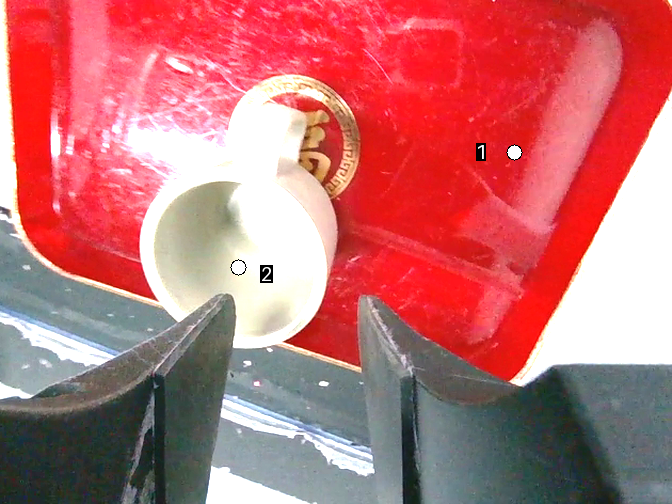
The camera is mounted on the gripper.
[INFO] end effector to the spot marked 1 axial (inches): 2.4
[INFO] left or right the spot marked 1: right
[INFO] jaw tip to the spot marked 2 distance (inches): 2.2
